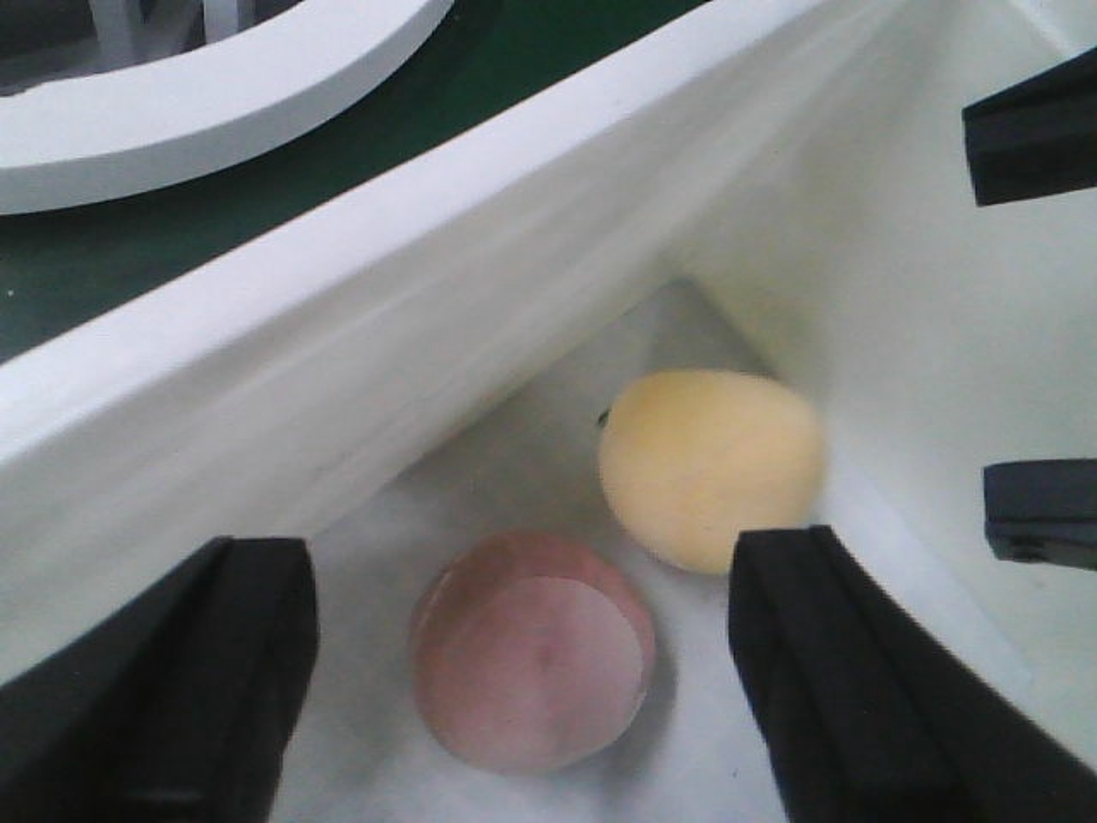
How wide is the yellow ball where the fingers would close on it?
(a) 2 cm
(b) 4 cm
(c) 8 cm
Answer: c
